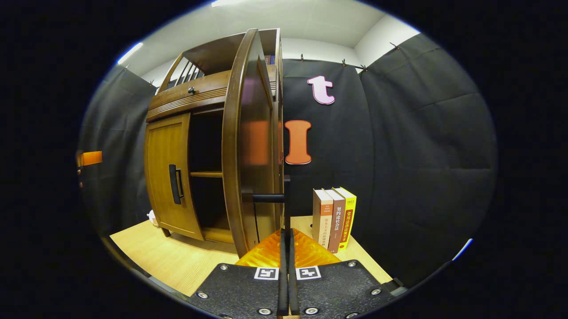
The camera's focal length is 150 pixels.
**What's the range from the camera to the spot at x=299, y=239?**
10.9 cm

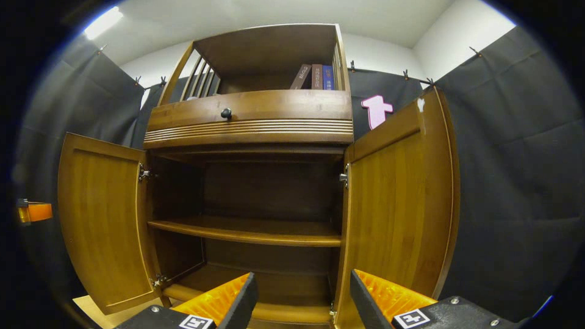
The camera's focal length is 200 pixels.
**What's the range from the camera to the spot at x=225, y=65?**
83.2 cm

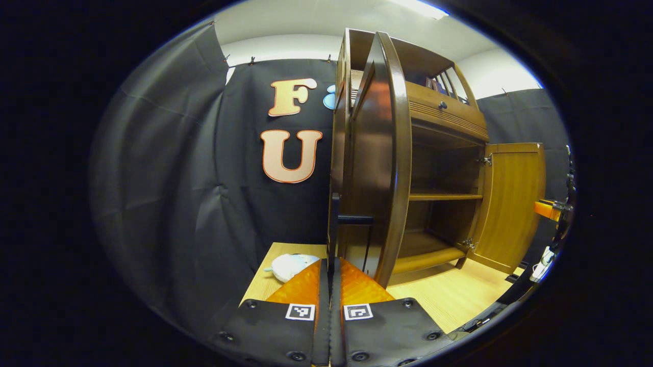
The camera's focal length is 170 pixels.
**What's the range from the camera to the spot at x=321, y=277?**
10.3 cm

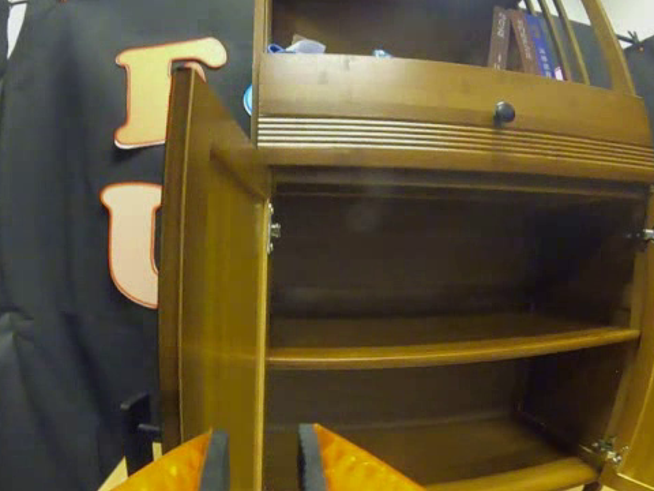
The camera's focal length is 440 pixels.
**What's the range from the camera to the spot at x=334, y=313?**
79.6 cm

